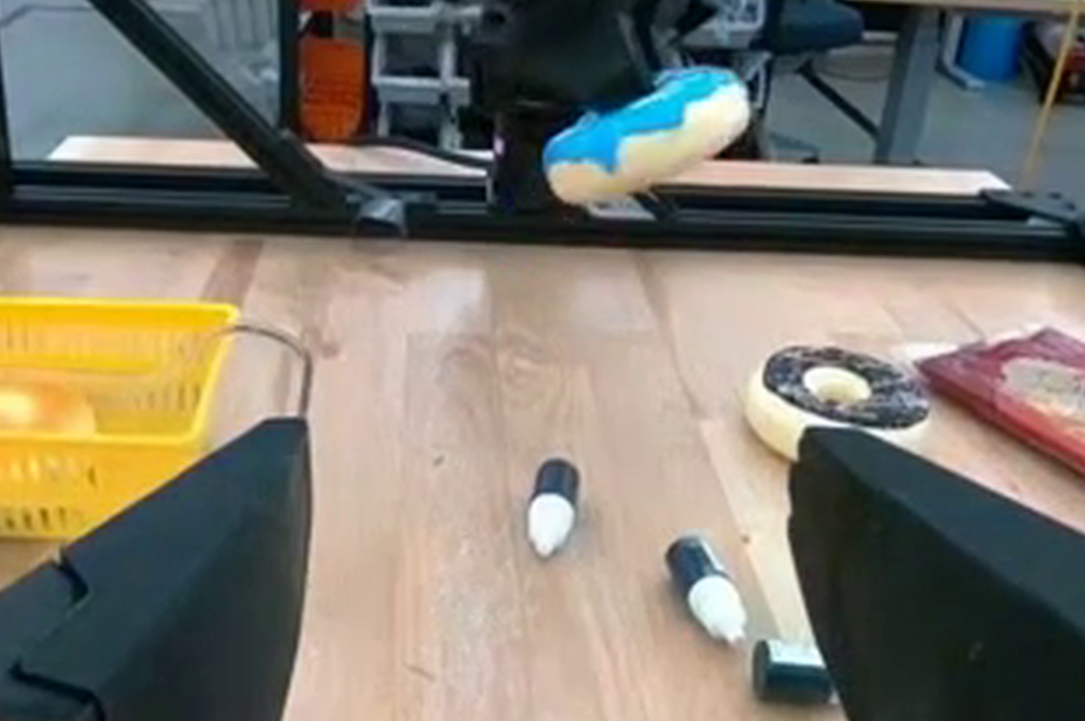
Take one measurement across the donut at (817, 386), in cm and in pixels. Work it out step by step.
Real size: about 8.1 cm
Opposite edges: (745, 411), (909, 376)
Size in pixels = sqrt((909 - 745)^2 + (411 - 376)^2) = 168 px
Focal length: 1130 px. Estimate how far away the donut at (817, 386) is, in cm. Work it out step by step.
Distance from the camera = focal length * real size / size in pixels = 1130 * 8.1 / 168 = 54.5 cm
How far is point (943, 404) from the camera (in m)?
0.566
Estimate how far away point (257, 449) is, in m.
0.096
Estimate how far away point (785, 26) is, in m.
2.584
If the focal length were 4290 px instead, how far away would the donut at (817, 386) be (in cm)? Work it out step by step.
Distance from the camera = focal length * real size / size in pixels = 4290 * 8.1 / 168 = 206.8 cm
